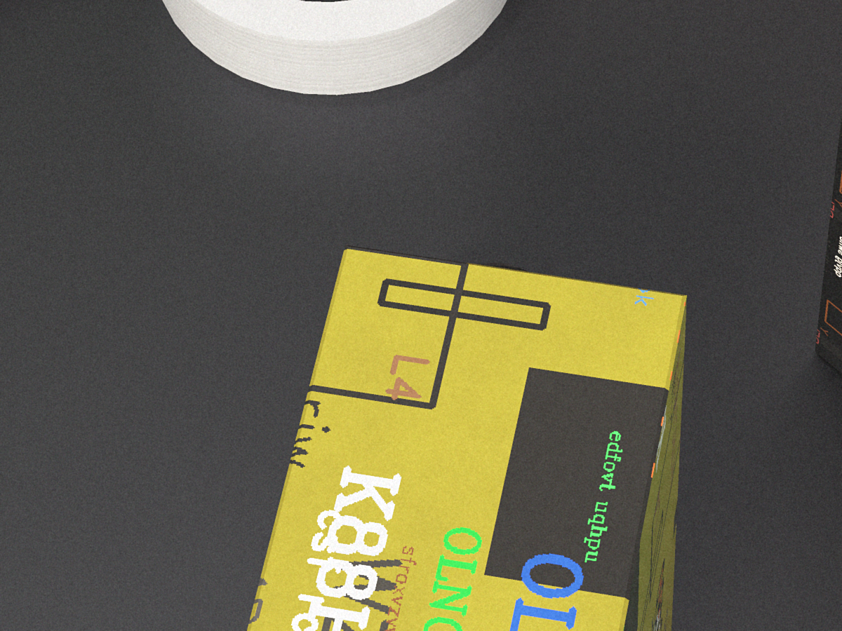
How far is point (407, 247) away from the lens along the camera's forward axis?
0.839 metres

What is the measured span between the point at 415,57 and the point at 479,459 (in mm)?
252

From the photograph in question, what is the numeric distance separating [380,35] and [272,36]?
2.8 centimetres

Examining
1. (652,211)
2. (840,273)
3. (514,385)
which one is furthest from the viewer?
(652,211)

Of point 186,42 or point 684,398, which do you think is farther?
point 186,42

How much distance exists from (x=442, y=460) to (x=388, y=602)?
0.104ft

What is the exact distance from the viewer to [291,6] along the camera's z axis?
2.790 ft

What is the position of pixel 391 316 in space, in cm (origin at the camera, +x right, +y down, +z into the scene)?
(-0.6, 0.0, 64.3)

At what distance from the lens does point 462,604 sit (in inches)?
24.01

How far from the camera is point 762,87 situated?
86.0 centimetres

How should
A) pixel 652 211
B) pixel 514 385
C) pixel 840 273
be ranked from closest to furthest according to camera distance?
pixel 514 385
pixel 840 273
pixel 652 211

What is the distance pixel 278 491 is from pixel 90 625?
0.187ft

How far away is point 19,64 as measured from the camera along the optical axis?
87.5cm

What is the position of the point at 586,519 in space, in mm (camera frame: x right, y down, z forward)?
(31, 39, 618)

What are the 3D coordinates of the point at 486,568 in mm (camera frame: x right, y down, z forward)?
(12, 48, 613)

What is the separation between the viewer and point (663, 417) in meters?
0.630

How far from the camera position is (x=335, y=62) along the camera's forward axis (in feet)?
2.796

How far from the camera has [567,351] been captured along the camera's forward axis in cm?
63.7

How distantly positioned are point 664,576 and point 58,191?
22.2 centimetres

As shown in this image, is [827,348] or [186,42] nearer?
[827,348]

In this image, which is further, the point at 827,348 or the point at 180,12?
the point at 180,12

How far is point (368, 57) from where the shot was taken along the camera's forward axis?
852mm

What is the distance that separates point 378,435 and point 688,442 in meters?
0.190
